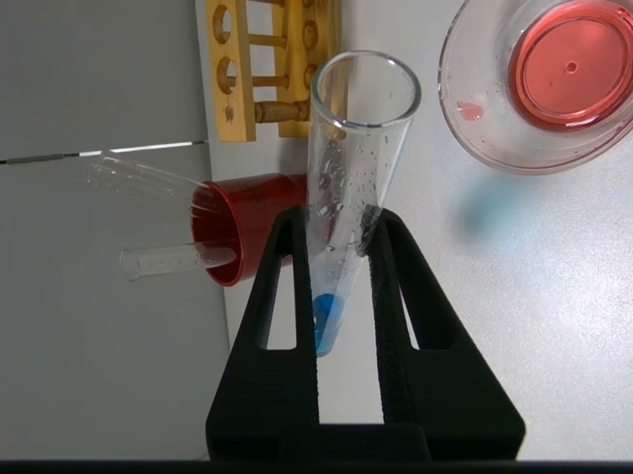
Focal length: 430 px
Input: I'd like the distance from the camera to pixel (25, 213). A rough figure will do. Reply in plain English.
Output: About 39 cm.
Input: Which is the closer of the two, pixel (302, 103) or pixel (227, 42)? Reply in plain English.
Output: Pixel (227, 42) is closer to the camera.
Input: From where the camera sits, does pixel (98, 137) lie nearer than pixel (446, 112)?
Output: no
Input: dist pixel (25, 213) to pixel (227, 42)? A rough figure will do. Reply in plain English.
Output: About 27 cm apart.
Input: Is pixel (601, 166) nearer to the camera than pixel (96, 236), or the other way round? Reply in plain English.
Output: Pixel (601, 166) is closer to the camera.
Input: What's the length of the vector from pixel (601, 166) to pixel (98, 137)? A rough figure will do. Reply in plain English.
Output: 42 cm
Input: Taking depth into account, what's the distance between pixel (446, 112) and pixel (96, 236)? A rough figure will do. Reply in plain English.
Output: About 37 cm, straight-line.
